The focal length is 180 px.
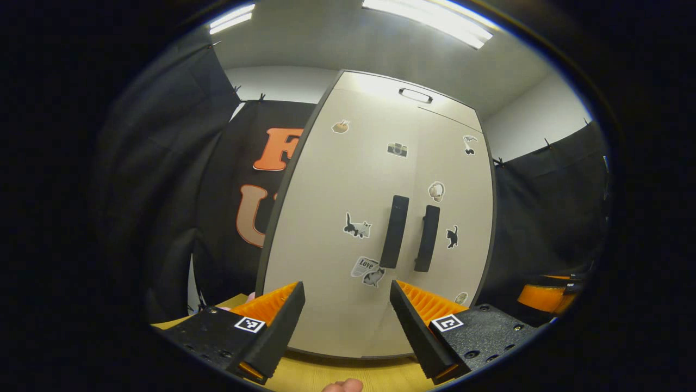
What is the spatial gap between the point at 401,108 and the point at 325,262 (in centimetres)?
49.4

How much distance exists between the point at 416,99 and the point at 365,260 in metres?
0.549

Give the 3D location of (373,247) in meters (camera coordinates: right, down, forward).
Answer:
(0.050, 0.106, 0.315)

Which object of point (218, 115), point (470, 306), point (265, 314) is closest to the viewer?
point (265, 314)

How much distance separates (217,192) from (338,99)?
0.759 metres

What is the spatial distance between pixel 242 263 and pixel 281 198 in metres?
0.660

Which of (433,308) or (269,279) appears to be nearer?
(433,308)

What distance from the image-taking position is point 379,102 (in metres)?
0.429

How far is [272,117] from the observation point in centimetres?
90.4

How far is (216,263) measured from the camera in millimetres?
642

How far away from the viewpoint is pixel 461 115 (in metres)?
0.438

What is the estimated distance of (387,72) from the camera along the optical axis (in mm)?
1605

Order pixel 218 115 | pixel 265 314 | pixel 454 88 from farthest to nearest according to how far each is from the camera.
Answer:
pixel 454 88, pixel 218 115, pixel 265 314

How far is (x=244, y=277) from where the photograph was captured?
0.698m

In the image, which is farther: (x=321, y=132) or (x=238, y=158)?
(x=238, y=158)

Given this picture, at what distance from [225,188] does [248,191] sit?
0.453 feet

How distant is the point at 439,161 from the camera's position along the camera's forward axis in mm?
375

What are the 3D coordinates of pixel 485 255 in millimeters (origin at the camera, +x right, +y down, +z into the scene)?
(351, 165, 313)

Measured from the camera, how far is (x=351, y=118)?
0.400 meters

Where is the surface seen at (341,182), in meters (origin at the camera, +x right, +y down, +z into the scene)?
(-0.010, -0.037, 0.349)

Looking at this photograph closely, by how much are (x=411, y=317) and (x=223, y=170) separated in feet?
3.268

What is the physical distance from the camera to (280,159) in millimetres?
838

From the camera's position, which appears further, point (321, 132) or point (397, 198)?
point (321, 132)
